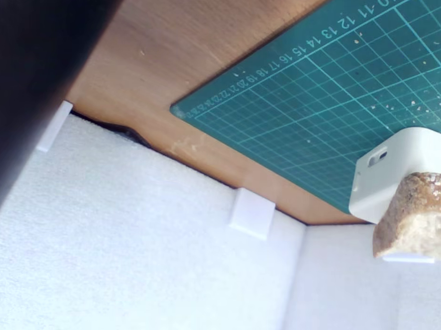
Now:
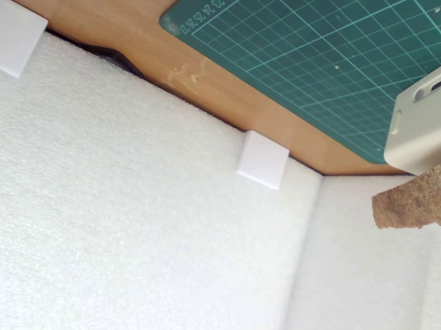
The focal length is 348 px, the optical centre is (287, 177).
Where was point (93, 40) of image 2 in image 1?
[111, 120]
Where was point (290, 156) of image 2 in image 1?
[277, 208]
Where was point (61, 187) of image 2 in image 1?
[77, 243]
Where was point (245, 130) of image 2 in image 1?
[236, 187]
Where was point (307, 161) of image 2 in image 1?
[292, 213]
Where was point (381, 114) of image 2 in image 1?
[347, 175]
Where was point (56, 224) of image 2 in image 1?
[71, 276]
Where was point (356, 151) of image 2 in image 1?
[332, 204]
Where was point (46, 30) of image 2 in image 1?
[71, 112]
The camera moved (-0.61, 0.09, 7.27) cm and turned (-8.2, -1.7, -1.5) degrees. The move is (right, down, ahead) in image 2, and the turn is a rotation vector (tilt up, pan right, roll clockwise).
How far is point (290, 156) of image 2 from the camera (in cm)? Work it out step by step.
In image 1: (277, 208)
Lens distortion: small
Corrected for the turn = (277, 208) rotated by (8.2, 1.7, 1.5) degrees = (287, 158)
Disparity in x = 287 - 290 = -3 px, too small to triangulate
Estimated depth ≈ 55.4 cm
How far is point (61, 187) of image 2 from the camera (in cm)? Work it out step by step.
In image 1: (77, 243)
Lens distortion: small
Corrected for the turn = (77, 243) rotated by (8.2, 1.7, 1.5) degrees = (93, 187)
Disparity in x = 93 - 61 = 32 px
Pixels from centre = 93 - 287 = -194 px
Depth = (focal length · move right - pixels from centre · move ahead) / disparity = (348 · (-0.61) - (-194) · 7.27) / 32 = (-212.28 - (-1410.38)) / 32 = 1198.1 / 32 = 37.4 cm
